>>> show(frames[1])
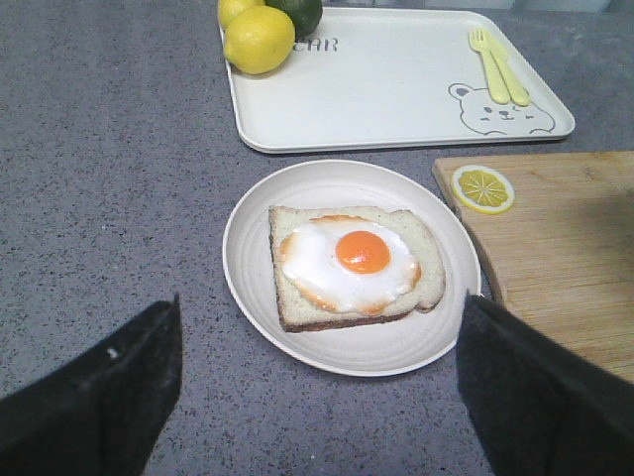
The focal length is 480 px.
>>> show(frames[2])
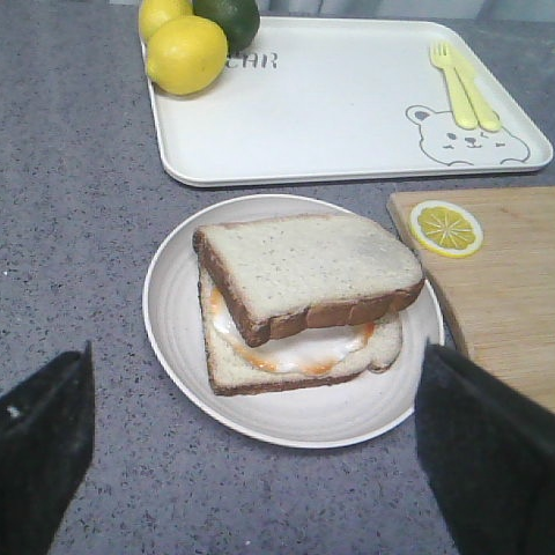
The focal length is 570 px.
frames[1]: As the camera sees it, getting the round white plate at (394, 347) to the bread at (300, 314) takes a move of 6.7cm left, 2.5cm up and 0.8cm back.
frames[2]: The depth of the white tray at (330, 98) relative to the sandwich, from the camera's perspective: farther.
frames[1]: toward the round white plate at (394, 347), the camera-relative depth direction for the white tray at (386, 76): closer
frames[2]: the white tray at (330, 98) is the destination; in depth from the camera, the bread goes farther
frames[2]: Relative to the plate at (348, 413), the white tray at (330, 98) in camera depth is farther.
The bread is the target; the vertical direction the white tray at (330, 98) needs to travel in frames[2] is down.
